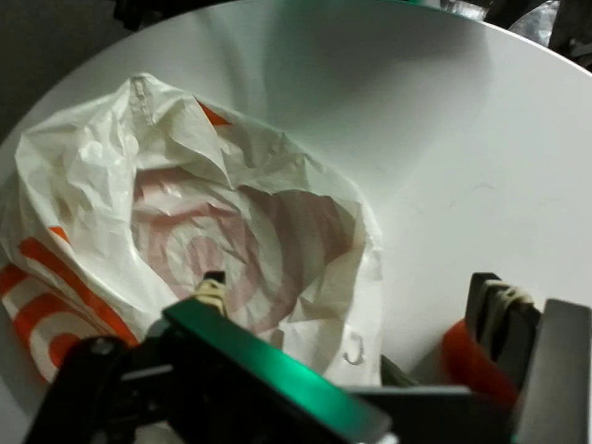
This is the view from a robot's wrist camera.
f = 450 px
What distance is the spot at (412, 24) from the camera at (inches)?
Answer: The camera is 15.5 inches from the spot at (412, 24).
Is it more than 23 inches from the camera to the spot at (378, 159)?
Answer: no
Guess how far the spot at (457, 291) is from the lens. In inches, please.
Answer: The depth is 16.3 inches.
Work out how far the spot at (322, 129) is from the camera's viewpoint. In inches, please.
Answer: 16.8 inches or so.
distance camera the spot at (177, 251)
In inches, please.
Answer: I'd estimate 18.7 inches.
Judge whether the spot at (308, 95) lies more than 30 inches away from the camera.
Answer: no
